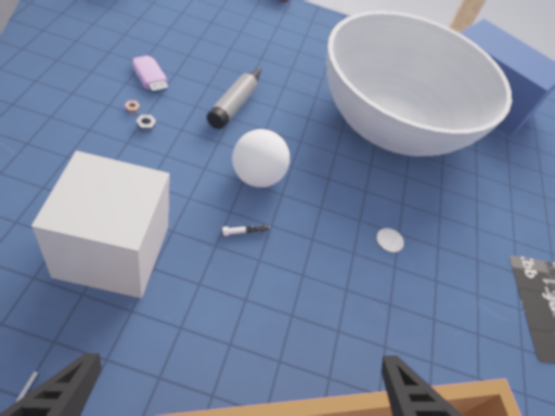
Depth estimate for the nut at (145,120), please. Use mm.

around 387mm

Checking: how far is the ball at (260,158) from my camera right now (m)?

around 0.339m

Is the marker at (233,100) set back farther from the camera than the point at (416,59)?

no

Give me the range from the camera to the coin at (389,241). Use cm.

around 36.2cm

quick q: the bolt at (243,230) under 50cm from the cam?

yes

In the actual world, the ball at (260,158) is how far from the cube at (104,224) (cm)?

around 12.3cm

